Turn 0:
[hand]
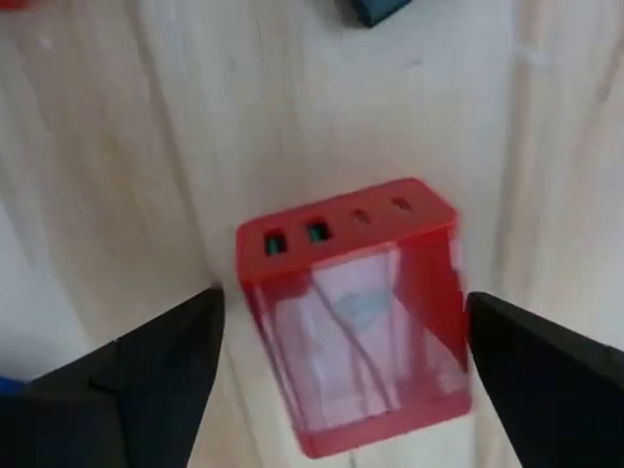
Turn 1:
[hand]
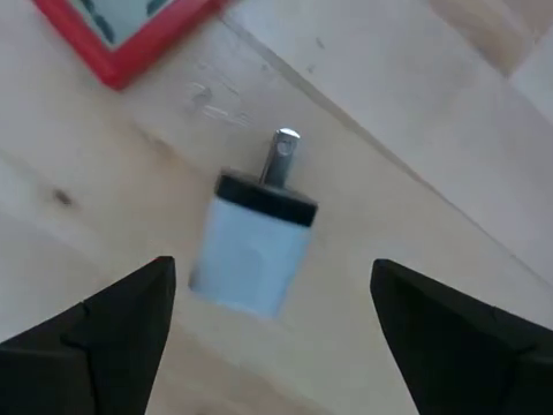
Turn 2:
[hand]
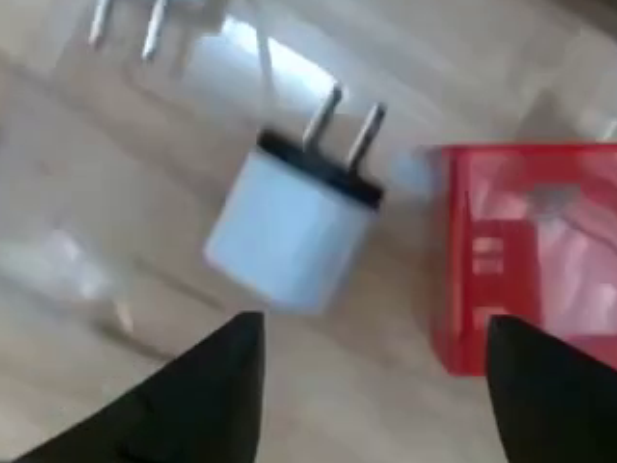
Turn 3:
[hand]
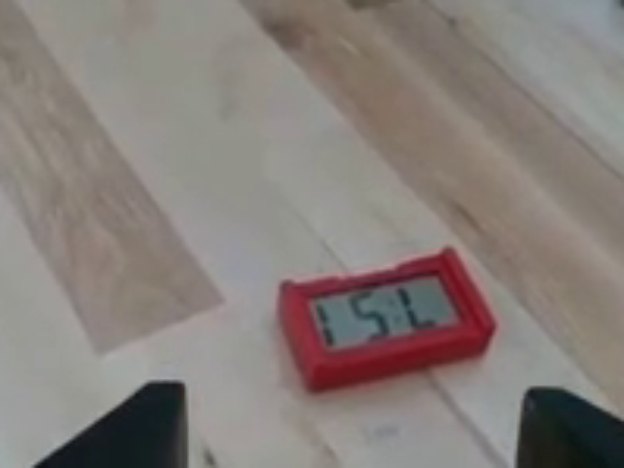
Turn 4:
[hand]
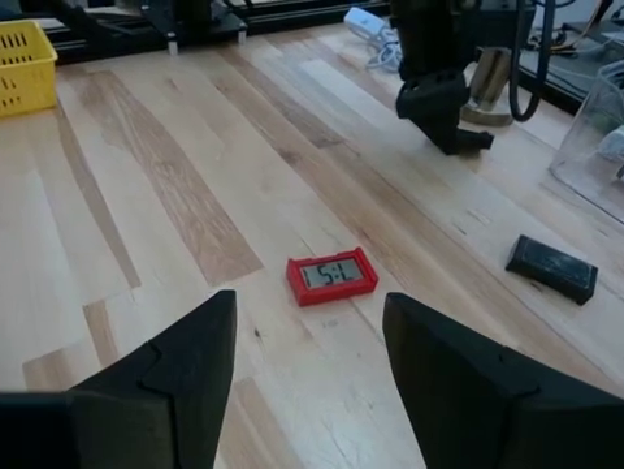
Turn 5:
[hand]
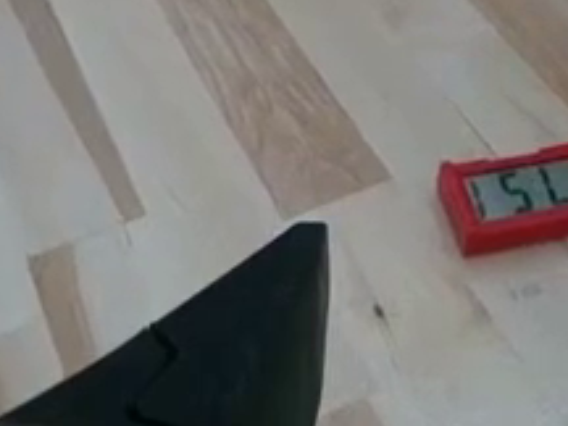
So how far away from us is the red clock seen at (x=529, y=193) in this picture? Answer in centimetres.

30.7 centimeters

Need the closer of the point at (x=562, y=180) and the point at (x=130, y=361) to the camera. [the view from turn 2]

the point at (x=562, y=180)

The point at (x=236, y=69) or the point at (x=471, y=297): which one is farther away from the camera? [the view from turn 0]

the point at (x=471, y=297)

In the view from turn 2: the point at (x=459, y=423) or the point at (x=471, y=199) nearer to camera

the point at (x=471, y=199)

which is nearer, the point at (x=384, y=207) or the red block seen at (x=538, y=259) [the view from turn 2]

the red block seen at (x=538, y=259)

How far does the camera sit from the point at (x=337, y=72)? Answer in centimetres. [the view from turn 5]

36.6 centimeters

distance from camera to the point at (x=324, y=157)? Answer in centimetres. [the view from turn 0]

9.6 centimeters

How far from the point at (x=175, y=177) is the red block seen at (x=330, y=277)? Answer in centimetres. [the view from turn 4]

18.0 centimeters

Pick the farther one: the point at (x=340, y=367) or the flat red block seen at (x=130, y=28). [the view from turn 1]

the point at (x=340, y=367)

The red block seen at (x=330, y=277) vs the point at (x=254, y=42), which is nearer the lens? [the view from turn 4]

the red block seen at (x=330, y=277)

